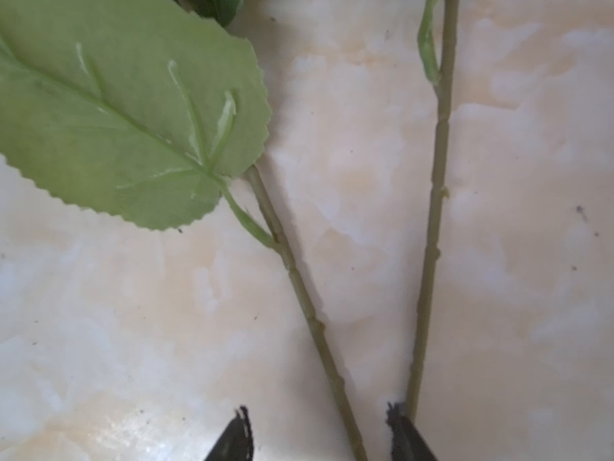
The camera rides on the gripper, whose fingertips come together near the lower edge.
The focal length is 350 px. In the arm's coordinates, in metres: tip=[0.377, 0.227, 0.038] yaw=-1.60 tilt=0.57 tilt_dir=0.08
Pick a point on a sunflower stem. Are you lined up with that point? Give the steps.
Sunflower stem: at (313, 324)
Going straight down, the gripper lands at: (324, 417)
Offset right in the picture ≈ -0.004 m
Offset up in the picture ≈ 0.029 m
Picture right, in the arm's axes = (cos(yaw), sin(yaw)) = (cos(-1.60), sin(-1.60)) = (-0.029, -1.000)
Picture up, in the arm's axes = (-sin(yaw), cos(yaw)) = (1.000, -0.029)
Move = offset right × picture right + offset up × picture up = -0.004 × (-0.029, -1.000) + 0.029 × (1.000, -0.029) = (0.029, 0.003) m
Goal = tip + move = (0.377, 0.227) + (0.029, 0.003) = (0.406, 0.230) m
Length of the move = √(0.029² + 0.003²) = 0.029 m
Lined up (within 0.02 m)? 0.029 ≥ 0.02, so no
